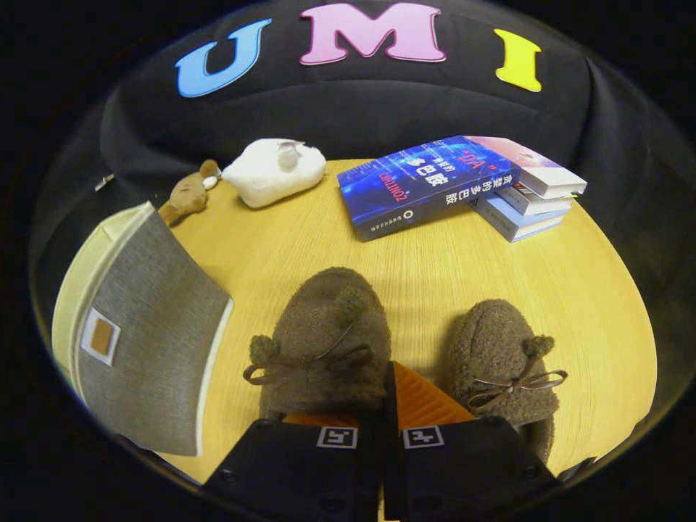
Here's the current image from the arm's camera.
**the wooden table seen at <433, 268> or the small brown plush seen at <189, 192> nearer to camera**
The wooden table.

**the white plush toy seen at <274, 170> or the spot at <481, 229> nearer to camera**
The spot at <481, 229>.

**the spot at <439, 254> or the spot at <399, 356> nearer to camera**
The spot at <399, 356>.

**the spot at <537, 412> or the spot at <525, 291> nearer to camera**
The spot at <537, 412>.

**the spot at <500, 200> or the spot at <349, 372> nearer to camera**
The spot at <349, 372>.

